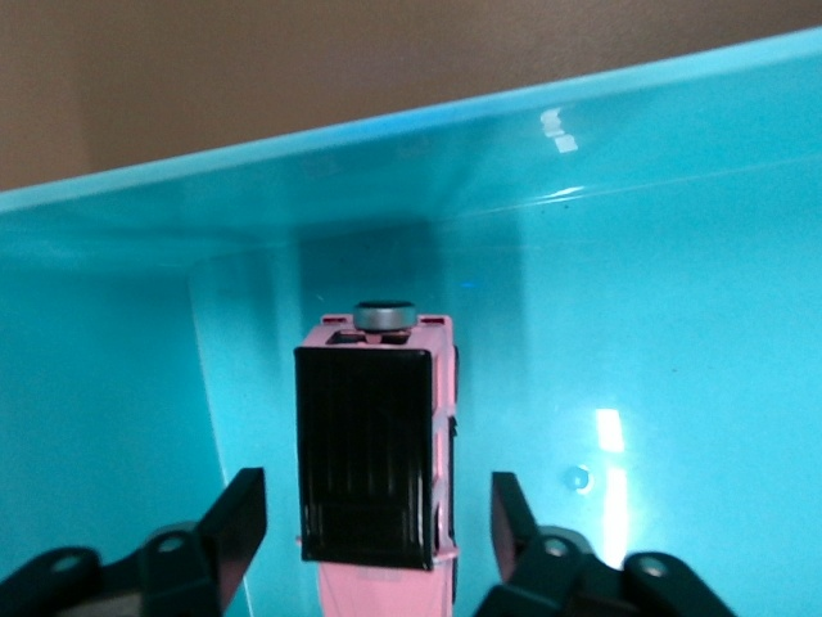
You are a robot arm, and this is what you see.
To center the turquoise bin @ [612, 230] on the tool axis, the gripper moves 8.6 centimeters to the right and 8.7 centimeters up.
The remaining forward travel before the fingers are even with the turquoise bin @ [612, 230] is 3.4 centimeters.
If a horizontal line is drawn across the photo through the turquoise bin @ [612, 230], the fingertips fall below it.
